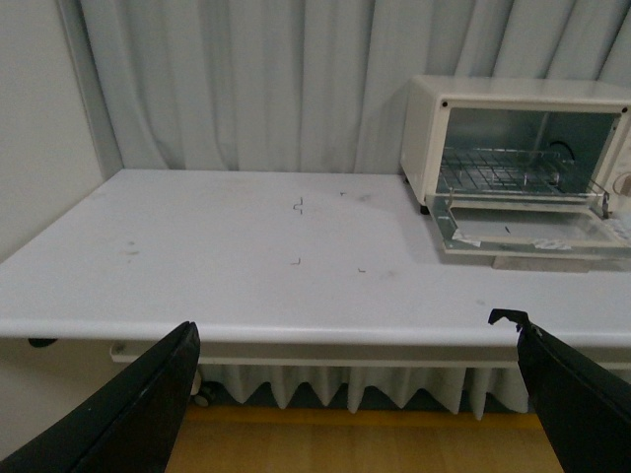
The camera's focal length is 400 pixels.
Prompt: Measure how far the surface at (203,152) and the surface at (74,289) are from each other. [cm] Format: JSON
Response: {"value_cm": 39.4}

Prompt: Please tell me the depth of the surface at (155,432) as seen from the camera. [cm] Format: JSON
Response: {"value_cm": 8.0}

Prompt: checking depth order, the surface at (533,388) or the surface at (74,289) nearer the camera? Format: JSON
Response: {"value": "surface at (533,388)"}

